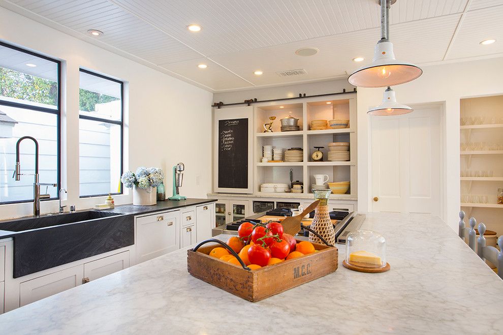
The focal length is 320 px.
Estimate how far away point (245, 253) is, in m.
1.097
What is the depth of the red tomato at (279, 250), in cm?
110.5
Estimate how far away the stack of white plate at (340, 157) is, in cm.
455.5
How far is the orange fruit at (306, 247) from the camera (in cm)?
121.6
